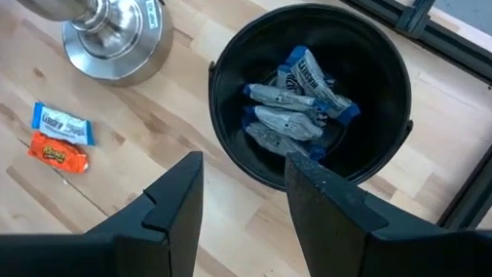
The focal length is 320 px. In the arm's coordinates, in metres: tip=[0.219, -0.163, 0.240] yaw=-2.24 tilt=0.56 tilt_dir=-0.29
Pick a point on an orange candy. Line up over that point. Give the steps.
Orange candy: at (54, 151)
Going straight down, the gripper lands at: (282, 167)
Offset right in the image ≈ -0.267 m
Offset up in the image ≈ 0.016 m
Image right, in the arm's axes = (cos(yaw), sin(yaw)) = (cos(-2.24), sin(-2.24)) = (-0.620, -0.784)
Image up, in the arm's axes = (-sin(yaw), cos(yaw)) = (0.784, -0.620)
Move = offset right × image right + offset up × image up = -0.267 × (-0.620, -0.784) + 0.016 × (0.784, -0.620) = (0.178, 0.199) m
New position = tip + move = (0.219, -0.163) + (0.178, 0.199) = (0.397, 0.036) m
Length of the move = √(0.178² + 0.199²) = 0.267 m
Lined up before moving (within 0.02 m)? 0.267 ≥ 0.02, so no
